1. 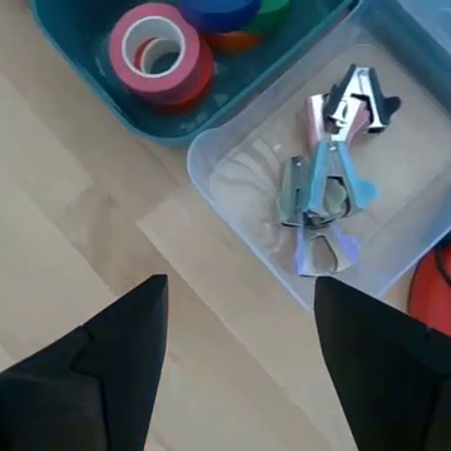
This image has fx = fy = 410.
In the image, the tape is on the left.
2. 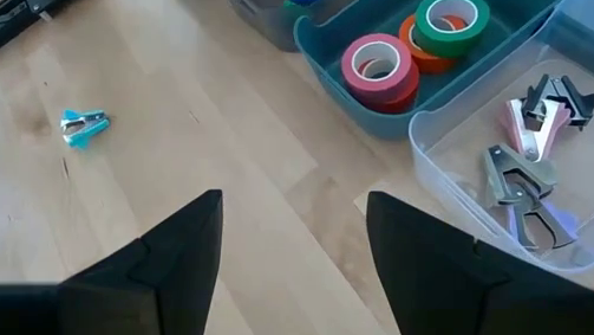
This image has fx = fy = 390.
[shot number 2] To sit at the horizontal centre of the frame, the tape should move left.
